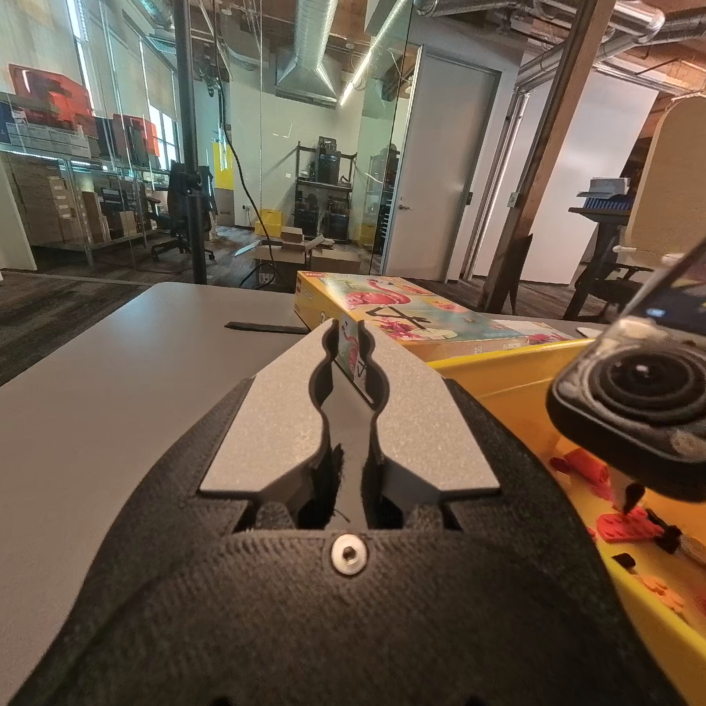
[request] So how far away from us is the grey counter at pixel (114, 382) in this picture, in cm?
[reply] About 25.2 cm.
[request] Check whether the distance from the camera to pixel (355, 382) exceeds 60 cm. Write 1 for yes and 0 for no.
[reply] 0
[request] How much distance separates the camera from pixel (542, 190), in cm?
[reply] About 268.8 cm.
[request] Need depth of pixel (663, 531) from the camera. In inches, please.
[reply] About 7.5 in.
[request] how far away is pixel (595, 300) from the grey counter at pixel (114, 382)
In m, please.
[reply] About 5.476 m.
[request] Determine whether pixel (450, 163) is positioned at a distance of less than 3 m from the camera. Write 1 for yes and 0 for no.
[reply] 0
